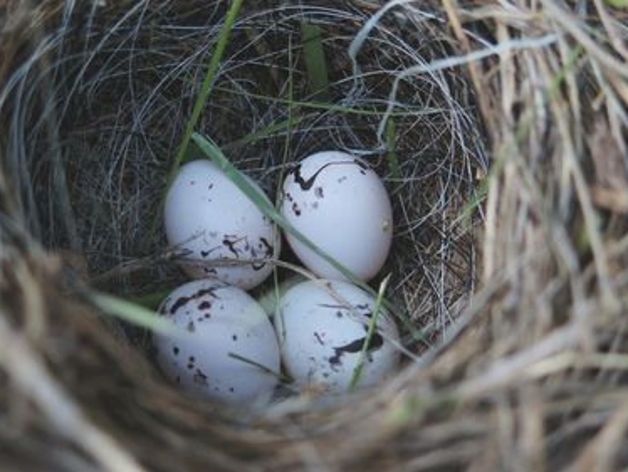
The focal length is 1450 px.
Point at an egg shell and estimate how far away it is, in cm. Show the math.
Position in the image: (338, 214)
Endpoints: (309, 157), (368, 279)
Apparent size = sqrt((368 - 309)**2 + (279 - 157)**2) = 136 px
True size ~ 1.9 cm
Distance from the camera = focal length * true size / apparent size = 1450 * 1.9 / 136 = 20.3 cm
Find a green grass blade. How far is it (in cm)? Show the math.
Position in the image: (291, 229)
Endpoints: (192, 136), (423, 340)
Apparent size = sqrt((423 - 192)**2 + (340 - 136)**2) = 308 px
True size ~ 4.3 cm
Distance from the camera = focal length * true size / apparent size = 1450 * 4.3 / 308 = 20.2 cm
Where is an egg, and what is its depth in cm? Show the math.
Position in the image: (219, 343)
Endpoints: (170, 294), (269, 398)
Apparent size = sqrt((269 - 170)**2 + (398 - 294)**2) = 144 px
True size ~ 1.9 cm
Distance from the camera = focal length * true size / apparent size = 1450 * 1.9 / 144 = 19.1 cm
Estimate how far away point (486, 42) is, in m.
0.19
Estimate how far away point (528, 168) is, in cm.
17.6
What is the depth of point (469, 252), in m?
0.21
